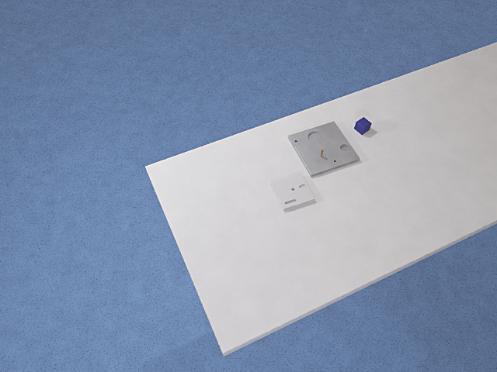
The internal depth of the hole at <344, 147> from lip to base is 0.008 metres.
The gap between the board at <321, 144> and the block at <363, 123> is 0.047 metres.
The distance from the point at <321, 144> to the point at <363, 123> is 0.142 metres.
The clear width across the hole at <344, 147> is 0.026 metres.
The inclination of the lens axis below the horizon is 56 degrees.
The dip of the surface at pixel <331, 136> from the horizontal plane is 0 degrees.
